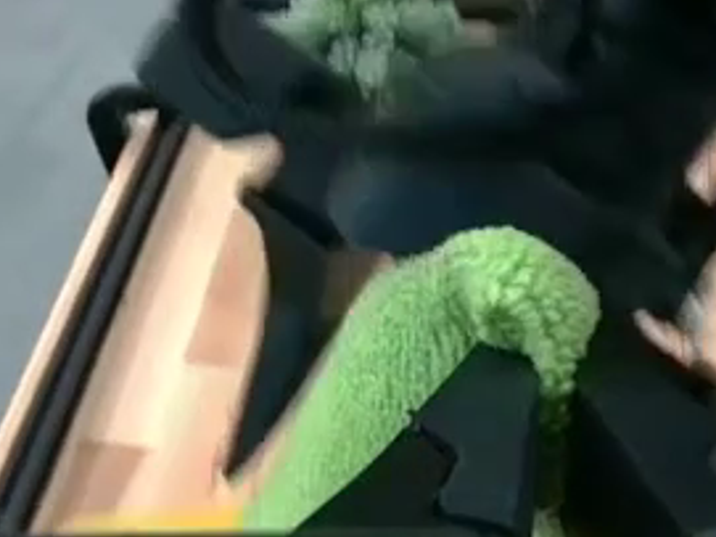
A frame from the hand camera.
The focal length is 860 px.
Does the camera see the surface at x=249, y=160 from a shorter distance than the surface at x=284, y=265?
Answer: no
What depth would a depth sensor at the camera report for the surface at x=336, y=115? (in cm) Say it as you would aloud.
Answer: twenty-one centimetres
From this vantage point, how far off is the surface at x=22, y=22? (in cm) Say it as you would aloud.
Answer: two hundred thirteen centimetres
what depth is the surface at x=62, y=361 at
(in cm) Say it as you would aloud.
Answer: fifty-five centimetres
